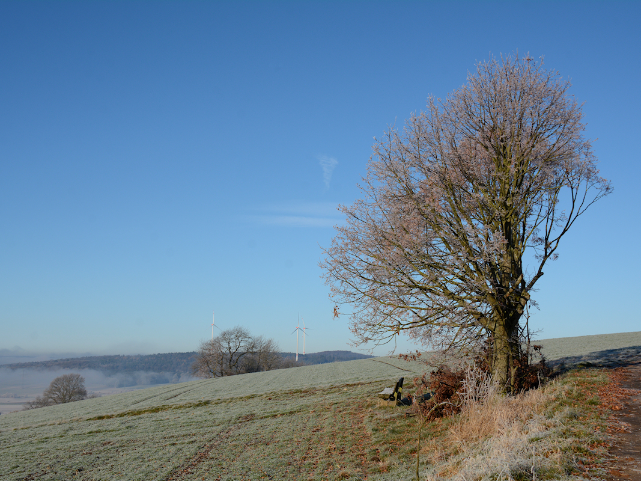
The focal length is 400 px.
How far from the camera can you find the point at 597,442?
292 inches

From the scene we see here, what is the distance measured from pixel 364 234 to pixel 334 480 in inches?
286

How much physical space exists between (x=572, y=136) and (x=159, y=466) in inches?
669

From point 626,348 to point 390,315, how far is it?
2161 centimetres

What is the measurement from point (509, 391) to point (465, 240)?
16.3 feet

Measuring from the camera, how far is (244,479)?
10203 millimetres

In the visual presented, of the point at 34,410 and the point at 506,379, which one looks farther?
the point at 34,410

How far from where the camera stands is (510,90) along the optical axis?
1326 centimetres

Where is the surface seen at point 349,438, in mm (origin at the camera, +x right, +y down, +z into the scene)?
(902, 6243, 12520)

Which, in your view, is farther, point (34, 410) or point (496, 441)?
point (34, 410)

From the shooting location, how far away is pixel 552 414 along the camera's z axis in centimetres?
961

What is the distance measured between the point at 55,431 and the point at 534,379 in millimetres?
22946

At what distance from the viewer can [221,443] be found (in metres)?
14.1

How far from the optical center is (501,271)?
12.9 m

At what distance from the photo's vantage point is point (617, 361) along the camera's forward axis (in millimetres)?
18815

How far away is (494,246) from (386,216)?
3.66 meters

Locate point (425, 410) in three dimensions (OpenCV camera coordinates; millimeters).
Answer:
(3399, 5537, 13048)

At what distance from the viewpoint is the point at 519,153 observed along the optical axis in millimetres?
13011

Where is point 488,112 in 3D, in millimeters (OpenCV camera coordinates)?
(5749, -4388, 13792)

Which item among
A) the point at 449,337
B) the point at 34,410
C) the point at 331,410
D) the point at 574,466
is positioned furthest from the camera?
the point at 34,410

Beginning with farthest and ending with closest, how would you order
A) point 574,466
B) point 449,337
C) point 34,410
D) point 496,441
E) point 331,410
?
1. point 34,410
2. point 331,410
3. point 449,337
4. point 496,441
5. point 574,466

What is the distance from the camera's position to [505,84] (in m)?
13.2
